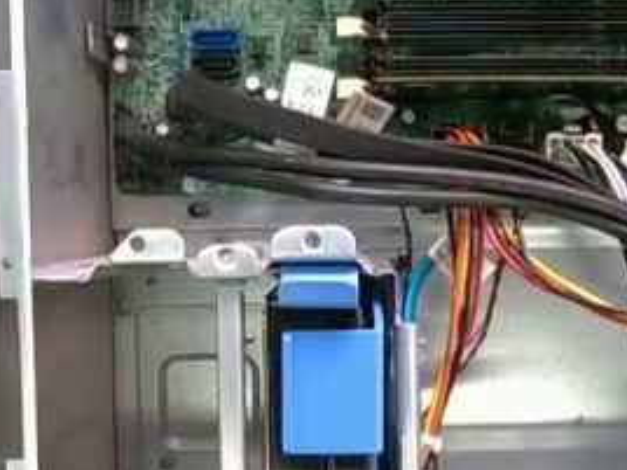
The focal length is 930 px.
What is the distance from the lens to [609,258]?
34.5cm

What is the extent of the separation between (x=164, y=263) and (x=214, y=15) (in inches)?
6.39

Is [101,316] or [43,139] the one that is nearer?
[43,139]

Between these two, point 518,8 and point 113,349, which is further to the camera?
point 113,349

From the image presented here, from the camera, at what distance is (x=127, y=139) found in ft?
1.02

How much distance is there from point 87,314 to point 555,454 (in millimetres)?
179

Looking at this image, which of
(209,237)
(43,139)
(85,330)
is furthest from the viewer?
(209,237)

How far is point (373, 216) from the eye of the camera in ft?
1.11

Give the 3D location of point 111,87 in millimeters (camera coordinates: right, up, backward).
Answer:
(-71, 52, -333)

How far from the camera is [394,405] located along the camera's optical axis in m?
0.20

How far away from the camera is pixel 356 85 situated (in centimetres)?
31.1

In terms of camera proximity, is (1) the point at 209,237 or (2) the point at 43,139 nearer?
(2) the point at 43,139

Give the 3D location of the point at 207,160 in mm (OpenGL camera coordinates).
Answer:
(-31, 22, -274)

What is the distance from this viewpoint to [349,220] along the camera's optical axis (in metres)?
0.34

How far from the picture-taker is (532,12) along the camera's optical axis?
1.045ft

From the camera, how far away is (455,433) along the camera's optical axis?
1.135 feet

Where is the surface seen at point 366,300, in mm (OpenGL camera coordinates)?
(12, -14, -200)

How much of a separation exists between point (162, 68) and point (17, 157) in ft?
0.51

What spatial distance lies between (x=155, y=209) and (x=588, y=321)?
16.7 cm

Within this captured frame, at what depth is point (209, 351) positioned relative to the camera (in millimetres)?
348

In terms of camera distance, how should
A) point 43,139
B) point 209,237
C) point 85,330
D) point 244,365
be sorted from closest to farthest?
1. point 244,365
2. point 43,139
3. point 85,330
4. point 209,237

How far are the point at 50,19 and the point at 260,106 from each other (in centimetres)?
7.0

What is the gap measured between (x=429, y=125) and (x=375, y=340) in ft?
0.46
